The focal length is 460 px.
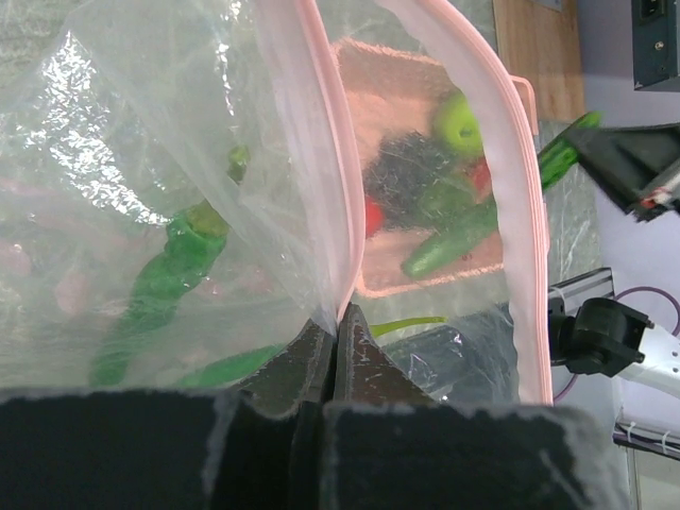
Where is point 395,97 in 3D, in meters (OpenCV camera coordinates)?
(0.060, -0.167, 0.485)

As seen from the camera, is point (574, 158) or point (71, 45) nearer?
point (71, 45)

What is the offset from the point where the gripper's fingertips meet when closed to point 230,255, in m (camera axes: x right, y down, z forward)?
(-0.084, -0.018, 0.204)

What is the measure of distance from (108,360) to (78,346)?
2.1 centimetres

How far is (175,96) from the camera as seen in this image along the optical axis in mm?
352

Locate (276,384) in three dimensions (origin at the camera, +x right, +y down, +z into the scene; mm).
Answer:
(-11, 23, 83)

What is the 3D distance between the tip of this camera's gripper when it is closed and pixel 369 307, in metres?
0.33

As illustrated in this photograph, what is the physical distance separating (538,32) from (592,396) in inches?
23.24

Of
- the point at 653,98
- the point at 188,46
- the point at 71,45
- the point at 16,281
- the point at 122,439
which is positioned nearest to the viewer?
the point at 122,439

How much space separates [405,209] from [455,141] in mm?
101

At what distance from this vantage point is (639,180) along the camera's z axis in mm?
358

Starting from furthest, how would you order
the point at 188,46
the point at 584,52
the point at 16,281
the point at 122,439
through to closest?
the point at 584,52 > the point at 188,46 > the point at 16,281 > the point at 122,439

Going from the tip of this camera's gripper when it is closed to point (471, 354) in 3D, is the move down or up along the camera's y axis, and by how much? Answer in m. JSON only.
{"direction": "down", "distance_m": 0.105}

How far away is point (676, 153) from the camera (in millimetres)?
345

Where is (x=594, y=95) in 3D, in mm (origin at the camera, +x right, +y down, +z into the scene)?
(444, -279, 774)

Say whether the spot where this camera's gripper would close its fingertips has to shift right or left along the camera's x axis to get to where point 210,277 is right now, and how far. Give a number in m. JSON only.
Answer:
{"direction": "left", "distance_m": 0.097}

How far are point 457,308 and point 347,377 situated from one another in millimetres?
489

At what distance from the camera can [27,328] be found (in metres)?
0.30

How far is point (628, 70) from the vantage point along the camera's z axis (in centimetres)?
72.3

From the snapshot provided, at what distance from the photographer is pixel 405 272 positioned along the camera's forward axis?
1.496 ft

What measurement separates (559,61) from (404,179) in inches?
16.82

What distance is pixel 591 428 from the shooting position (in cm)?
3.2

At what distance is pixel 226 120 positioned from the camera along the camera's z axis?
36.1cm

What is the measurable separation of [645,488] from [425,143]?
2.741 ft

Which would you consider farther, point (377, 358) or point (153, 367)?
point (153, 367)

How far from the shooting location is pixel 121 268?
12.98 inches

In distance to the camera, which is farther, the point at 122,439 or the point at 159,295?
the point at 159,295
